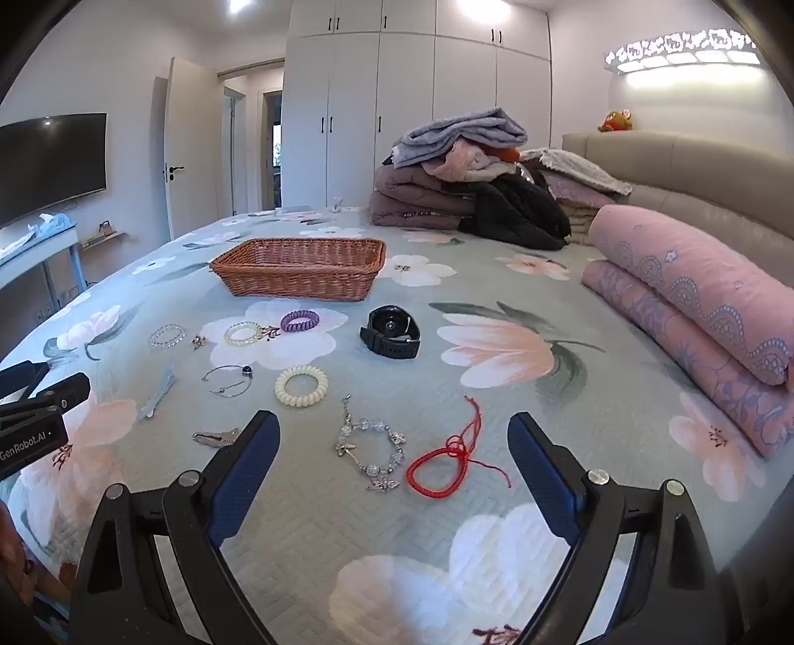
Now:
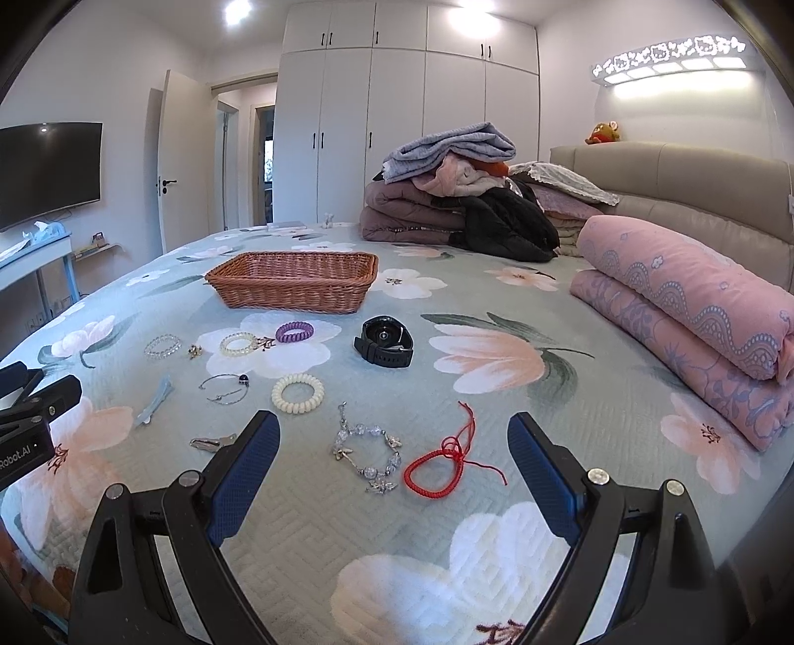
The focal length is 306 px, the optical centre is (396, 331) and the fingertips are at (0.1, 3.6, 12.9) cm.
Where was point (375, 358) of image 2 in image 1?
[381, 349]
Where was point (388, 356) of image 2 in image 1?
[395, 347]
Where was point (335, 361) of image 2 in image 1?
[341, 351]
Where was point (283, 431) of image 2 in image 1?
[283, 430]
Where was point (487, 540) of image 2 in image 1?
[488, 542]
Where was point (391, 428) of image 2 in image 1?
[396, 423]
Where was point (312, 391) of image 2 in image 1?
[316, 384]
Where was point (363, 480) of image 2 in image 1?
[366, 478]
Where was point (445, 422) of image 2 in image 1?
[452, 417]
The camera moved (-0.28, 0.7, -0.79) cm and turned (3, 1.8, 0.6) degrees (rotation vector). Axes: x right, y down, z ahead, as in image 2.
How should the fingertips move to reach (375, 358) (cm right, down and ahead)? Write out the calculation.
Match in image 1: (381, 349)
Lens distortion: small
Corrected for the turn = (381, 349) rotated by (-3, -1.8, -0.6) degrees = (372, 365)
Disparity in y = 365 − 358 = 7 px, too small to triangulate
Depth by eye ≈ 32.9 cm
Right of the camera = (x − centre x) × depth / focal length = (375 − 396) × 32.9 / 306 = -2.3 cm
Down from the camera = (y − centre y) × depth / focal length = (358 − 331) × 32.9 / 306 = 2.9 cm
Offset = (right, down, depth) − fingertips = (-2.3, 2.9, 32.9) − (0.1, 3.6, 12.9) = (-2.4, -0.7, 20.0) cm
Between the fingers? no
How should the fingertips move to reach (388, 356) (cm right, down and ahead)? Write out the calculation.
Match in image 1: (395, 347)
Lens distortion: small
Corrected for the turn = (395, 347) rotated by (-3, -1.8, -0.6) degrees = (386, 363)
Disparity in y = 363 − 356 = 7 px, too small to triangulate
Depth by eye ≈ 32.4 cm
Right of the camera = (x − centre x) × depth / focal length = (388 − 396) × 32.4 / 306 = -0.8 cm
Down from the camera = (y − centre y) × depth / focal length = (356 − 331) × 32.4 / 306 = 2.6 cm
Offset = (right, down, depth) − fingertips = (-0.8, 2.6, 32.4) − (0.1, 3.6, 12.9) = (-0.9, -1.0, 19.5) cm
Between the fingers? no
